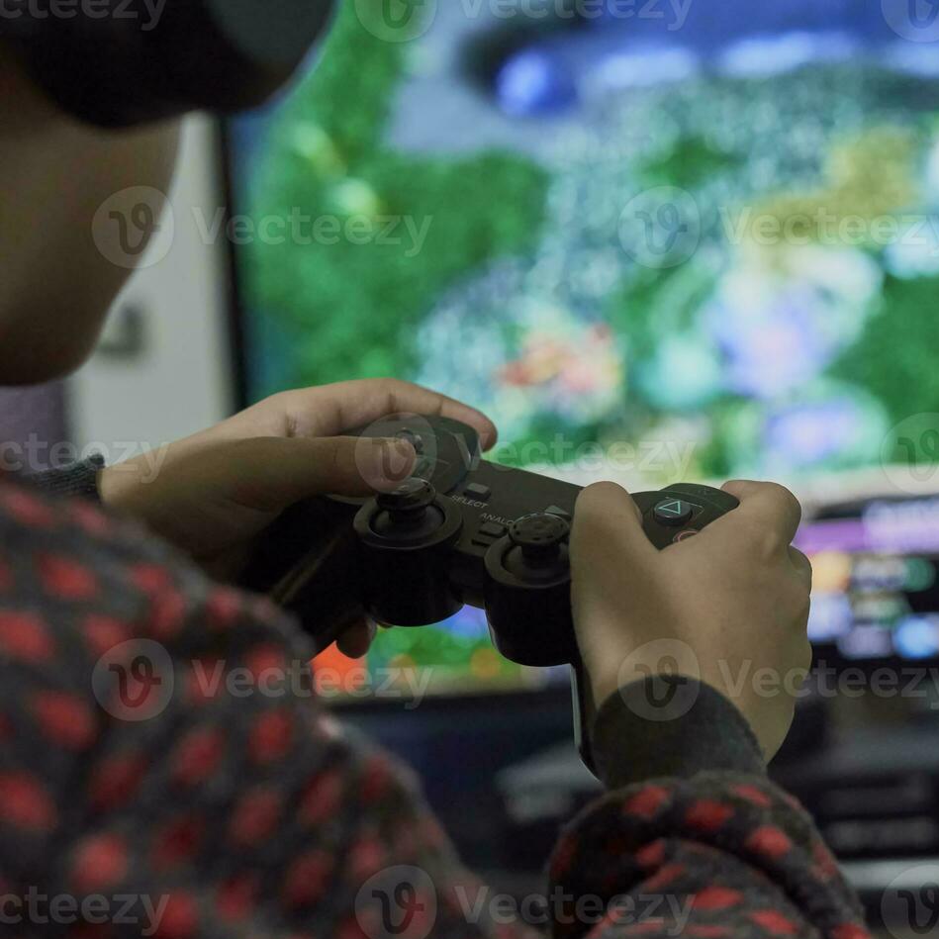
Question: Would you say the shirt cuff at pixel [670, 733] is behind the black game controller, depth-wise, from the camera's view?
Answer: no

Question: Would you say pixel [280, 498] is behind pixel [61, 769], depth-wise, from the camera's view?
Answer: yes

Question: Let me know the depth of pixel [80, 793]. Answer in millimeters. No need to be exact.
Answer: 439

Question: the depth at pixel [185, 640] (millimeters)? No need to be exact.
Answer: 457

